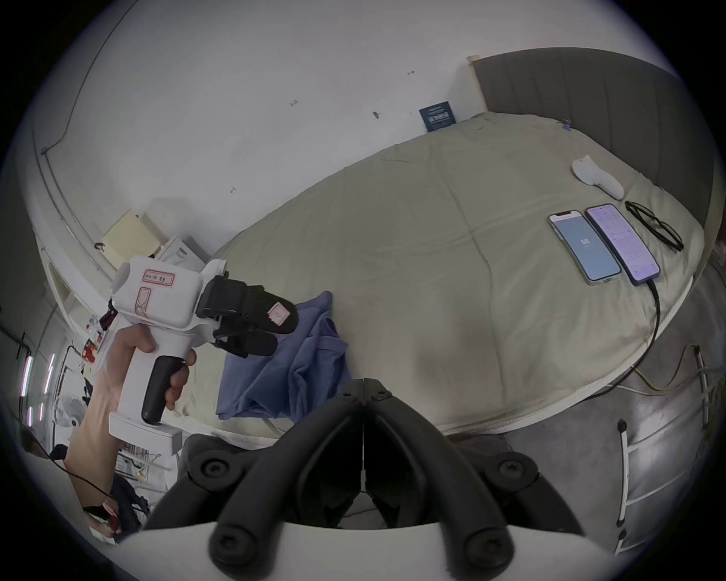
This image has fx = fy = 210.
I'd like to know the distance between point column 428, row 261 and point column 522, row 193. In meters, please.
Roughly 0.242 m in a straight line.
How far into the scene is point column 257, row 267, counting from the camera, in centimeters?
I'd say 64.0 cm.
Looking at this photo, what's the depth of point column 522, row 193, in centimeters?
The depth is 30.5 cm.
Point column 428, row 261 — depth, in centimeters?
About 32.4 cm from the camera.
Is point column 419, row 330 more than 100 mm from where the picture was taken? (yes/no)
Yes
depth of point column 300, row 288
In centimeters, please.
Estimated at 43.7 cm.
